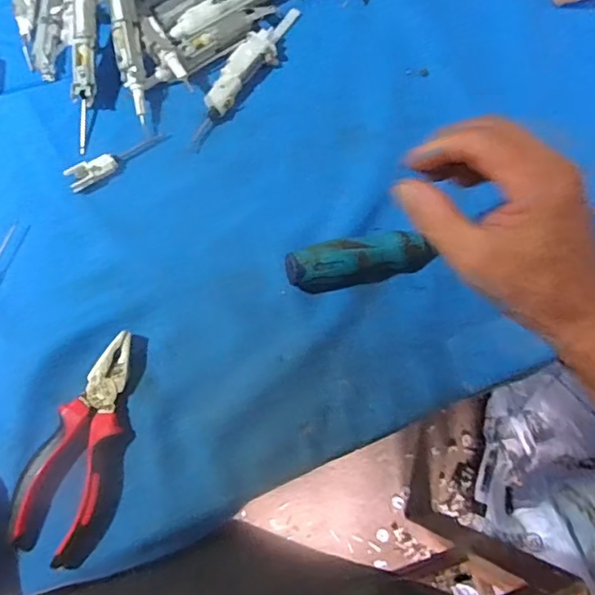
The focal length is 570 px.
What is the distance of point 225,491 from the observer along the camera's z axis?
406 millimetres

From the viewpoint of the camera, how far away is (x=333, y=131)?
0.47 m

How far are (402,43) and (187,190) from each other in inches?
8.91

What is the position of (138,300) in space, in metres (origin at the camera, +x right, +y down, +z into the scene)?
(-0.124, 0.002, 0.423)

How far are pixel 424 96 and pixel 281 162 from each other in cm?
13.6

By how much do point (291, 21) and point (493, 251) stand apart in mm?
282

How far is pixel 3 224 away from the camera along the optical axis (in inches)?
16.42

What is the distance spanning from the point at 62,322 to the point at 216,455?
0.15 m

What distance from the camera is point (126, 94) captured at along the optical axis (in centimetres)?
44.9

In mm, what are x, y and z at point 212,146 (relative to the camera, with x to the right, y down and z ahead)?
(-72, -121, 449)

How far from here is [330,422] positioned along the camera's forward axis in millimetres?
420

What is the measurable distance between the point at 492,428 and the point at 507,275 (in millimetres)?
797

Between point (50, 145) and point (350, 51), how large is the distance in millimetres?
262

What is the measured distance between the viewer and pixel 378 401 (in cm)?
43.0

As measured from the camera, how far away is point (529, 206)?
319 mm

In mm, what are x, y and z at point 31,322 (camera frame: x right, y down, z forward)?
(-202, 19, 408)

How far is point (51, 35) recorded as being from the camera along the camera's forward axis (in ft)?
1.45

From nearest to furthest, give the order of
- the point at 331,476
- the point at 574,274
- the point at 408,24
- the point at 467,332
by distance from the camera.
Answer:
the point at 574,274 → the point at 467,332 → the point at 408,24 → the point at 331,476

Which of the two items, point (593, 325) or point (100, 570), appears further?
point (100, 570)

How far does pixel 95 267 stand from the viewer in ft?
1.39

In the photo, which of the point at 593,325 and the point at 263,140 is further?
the point at 263,140

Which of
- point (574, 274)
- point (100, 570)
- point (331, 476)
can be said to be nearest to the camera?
point (574, 274)
